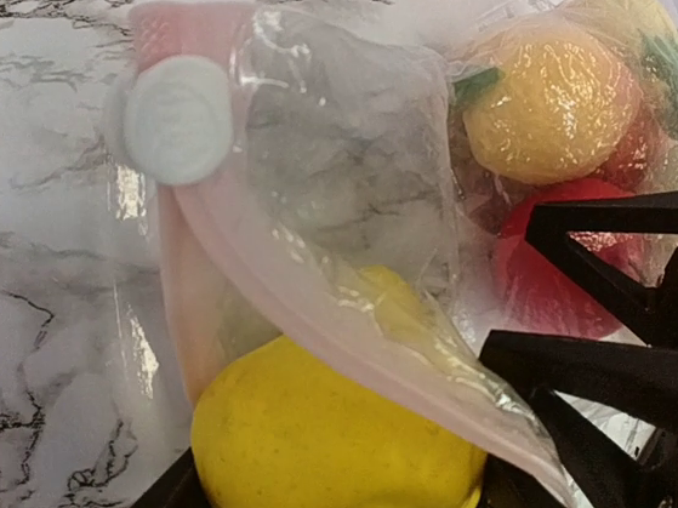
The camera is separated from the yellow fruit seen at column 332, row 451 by 71 millimeters.
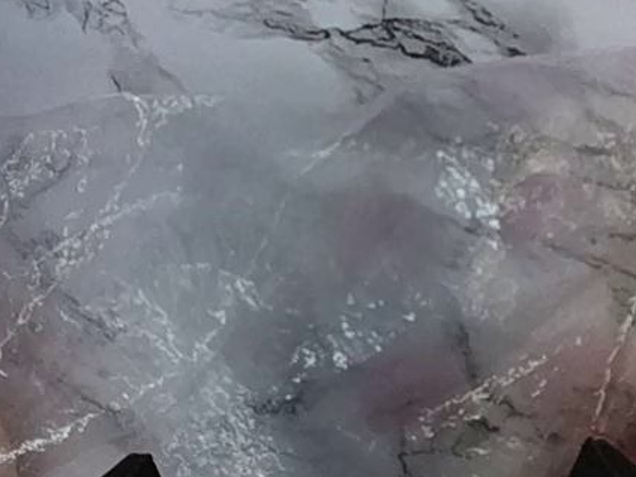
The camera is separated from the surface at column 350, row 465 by 124 millimeters.
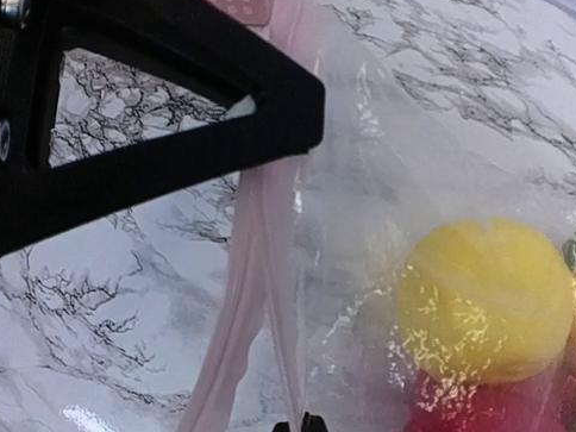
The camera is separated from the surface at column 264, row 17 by 342 millimeters.
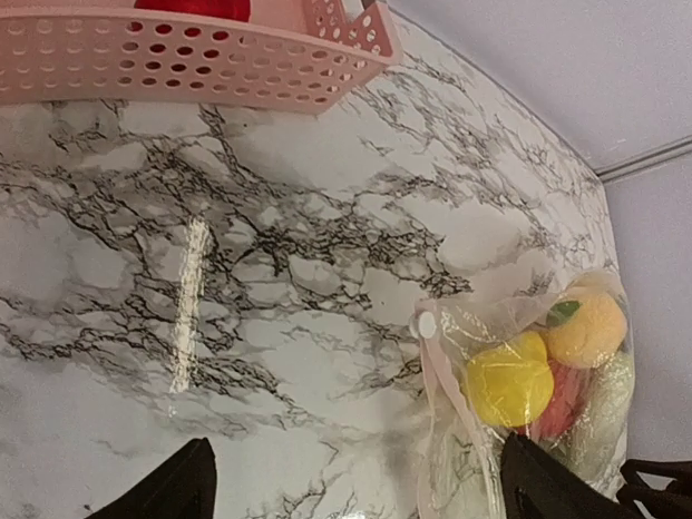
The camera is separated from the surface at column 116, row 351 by 168 millimeters.
